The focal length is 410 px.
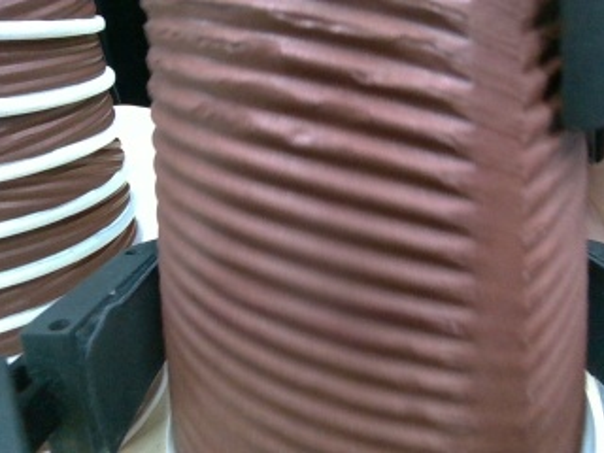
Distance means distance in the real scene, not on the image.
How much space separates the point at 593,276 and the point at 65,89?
0.417ft

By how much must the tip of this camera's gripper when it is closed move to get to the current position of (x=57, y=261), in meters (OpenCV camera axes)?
(-0.084, 0.002, 0.004)

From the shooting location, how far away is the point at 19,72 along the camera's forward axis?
99 mm

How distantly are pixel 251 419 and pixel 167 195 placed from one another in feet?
0.12

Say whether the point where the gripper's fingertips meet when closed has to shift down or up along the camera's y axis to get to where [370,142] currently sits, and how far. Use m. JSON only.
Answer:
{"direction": "up", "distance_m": 0.018}

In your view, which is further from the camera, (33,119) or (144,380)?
(33,119)

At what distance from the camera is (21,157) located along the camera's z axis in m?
0.10

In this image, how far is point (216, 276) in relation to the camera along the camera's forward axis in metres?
0.06

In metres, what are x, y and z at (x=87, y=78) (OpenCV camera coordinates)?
(-0.060, -0.041, 0.117)

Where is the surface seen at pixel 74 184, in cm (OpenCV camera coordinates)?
(-6.3, -1.2, 11.8)

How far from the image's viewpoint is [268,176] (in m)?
0.05

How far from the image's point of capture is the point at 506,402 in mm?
52

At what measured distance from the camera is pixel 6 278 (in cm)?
11.0

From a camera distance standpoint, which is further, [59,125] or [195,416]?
[59,125]

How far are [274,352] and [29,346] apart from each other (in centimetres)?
3.5

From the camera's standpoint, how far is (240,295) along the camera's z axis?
5.9cm

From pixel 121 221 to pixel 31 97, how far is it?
4.7cm

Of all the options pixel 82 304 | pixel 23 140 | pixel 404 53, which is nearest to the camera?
pixel 404 53

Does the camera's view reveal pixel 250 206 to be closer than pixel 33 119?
Yes

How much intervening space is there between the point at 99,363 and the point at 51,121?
0.07 meters

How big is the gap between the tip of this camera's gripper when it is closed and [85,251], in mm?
80

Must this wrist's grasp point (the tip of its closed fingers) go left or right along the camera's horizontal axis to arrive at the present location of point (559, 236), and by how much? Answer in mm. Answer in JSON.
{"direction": "right", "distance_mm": 18}

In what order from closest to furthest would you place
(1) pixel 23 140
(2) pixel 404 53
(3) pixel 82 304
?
1. (2) pixel 404 53
2. (3) pixel 82 304
3. (1) pixel 23 140

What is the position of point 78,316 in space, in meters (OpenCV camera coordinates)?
(-0.034, 0.014, 0.064)

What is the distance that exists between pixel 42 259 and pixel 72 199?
0.060ft

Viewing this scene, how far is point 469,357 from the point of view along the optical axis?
5.1 centimetres

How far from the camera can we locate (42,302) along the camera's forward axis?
0.392ft
